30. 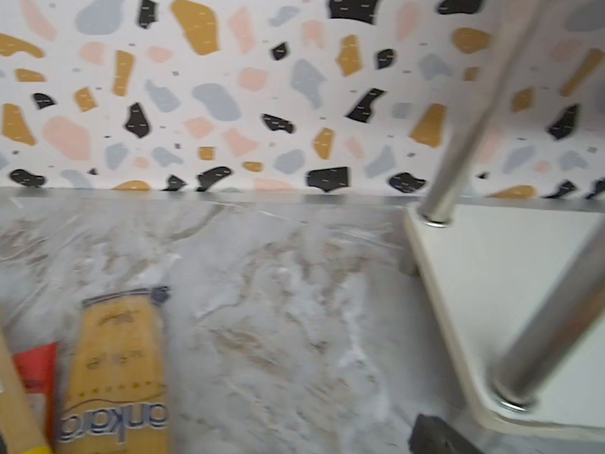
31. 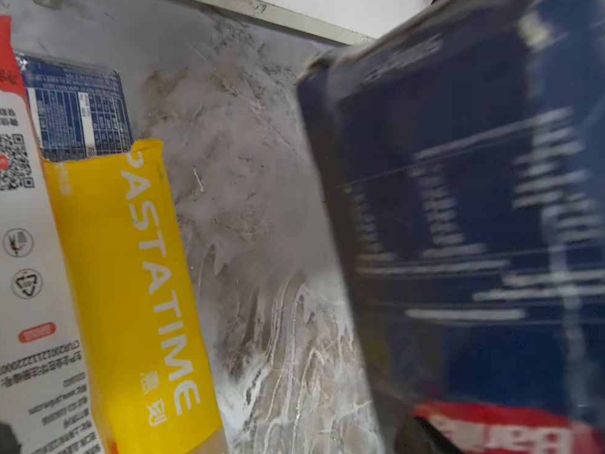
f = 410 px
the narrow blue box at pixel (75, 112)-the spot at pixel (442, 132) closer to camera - the spot at pixel (442, 132)
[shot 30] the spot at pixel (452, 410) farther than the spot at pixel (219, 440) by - 5.0 centimetres
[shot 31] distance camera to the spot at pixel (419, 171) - 10.5 centimetres
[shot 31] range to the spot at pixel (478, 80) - 9.4 centimetres
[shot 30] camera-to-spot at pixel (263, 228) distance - 46.8 centimetres
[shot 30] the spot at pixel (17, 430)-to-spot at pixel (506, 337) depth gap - 9.2 centimetres
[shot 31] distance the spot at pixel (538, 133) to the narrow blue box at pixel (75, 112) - 21.0 centimetres
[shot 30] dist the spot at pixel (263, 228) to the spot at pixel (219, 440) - 22.1 centimetres
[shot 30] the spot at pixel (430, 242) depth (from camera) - 38.5 centimetres
